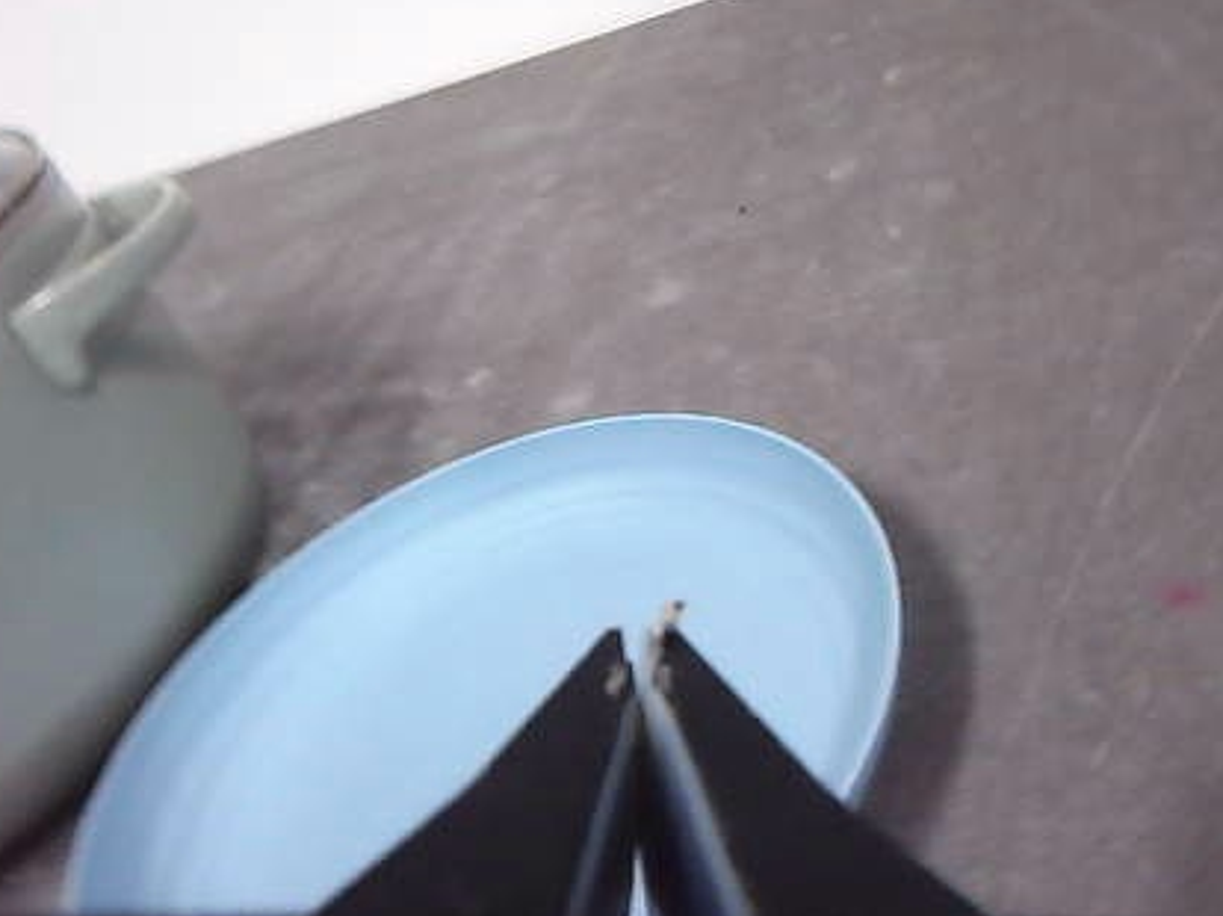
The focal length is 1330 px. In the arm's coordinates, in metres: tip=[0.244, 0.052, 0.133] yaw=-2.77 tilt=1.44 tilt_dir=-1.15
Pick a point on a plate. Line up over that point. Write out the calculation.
Plate: at (391, 654)
Where the gripper would land: below the picture
Error right in the picture ≈ -0.112 m
Error up in the picture ≈ 0.175 m
Picture right, in the arm's axes = (cos(yaw), sin(yaw)) = (cos(-2.77), sin(-2.77)) = (-0.932, -0.363)
Picture up, in the arm's axes = (-sin(yaw), cos(yaw)) = (0.363, -0.932)
Move = error right × picture right + error up × picture up = -0.112 × (-0.932, -0.363) + 0.175 × (0.363, -0.932) = (0.168, -0.122) m
New position = tip + move = (0.244, 0.052) + (0.168, -0.122) = (0.412, -0.070) m
Distance to move = √(0.168² + (-0.122)²) = 0.208 m
Lined up to begin with (within 0.02 m)? 0.208 ≥ 0.02, so no
